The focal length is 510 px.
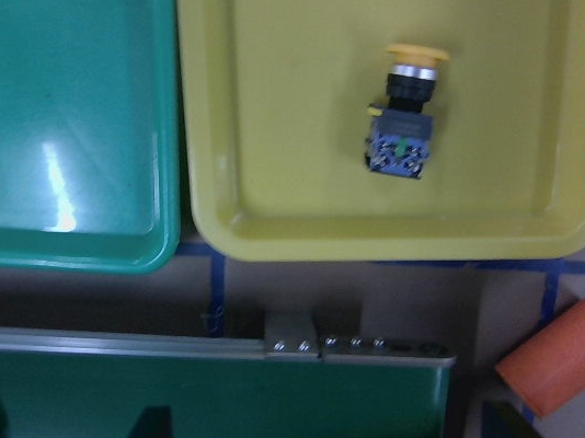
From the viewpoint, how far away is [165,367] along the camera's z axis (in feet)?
0.976

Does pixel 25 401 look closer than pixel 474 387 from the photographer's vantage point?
Yes

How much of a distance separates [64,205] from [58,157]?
32 mm

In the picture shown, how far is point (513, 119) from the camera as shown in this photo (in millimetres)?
335

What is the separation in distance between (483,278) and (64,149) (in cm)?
30.0

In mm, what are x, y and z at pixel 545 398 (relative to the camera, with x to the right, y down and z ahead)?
(172, 122, 345)

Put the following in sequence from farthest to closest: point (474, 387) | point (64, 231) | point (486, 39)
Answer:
1. point (474, 387)
2. point (64, 231)
3. point (486, 39)

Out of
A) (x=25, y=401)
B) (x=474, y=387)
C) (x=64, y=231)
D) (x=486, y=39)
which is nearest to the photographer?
(x=25, y=401)

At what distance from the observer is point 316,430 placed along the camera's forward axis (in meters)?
0.307

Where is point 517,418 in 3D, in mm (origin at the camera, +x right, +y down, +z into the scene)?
(58, 51, 130)

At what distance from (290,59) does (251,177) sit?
8.0 centimetres

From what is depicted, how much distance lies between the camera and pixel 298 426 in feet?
1.004

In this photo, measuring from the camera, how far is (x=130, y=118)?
0.331 m

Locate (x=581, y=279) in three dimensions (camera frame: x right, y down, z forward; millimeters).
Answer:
(205, 43, 363)

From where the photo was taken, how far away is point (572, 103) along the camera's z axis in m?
0.326

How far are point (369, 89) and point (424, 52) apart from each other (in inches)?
1.84

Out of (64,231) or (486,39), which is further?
(64,231)

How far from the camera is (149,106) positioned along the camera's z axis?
12.96 inches

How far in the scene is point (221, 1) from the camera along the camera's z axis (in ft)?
1.030

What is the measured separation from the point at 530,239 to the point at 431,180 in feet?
0.237

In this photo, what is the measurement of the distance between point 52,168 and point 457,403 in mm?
337

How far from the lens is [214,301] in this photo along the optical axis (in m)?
0.361

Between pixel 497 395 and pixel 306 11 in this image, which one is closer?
pixel 306 11
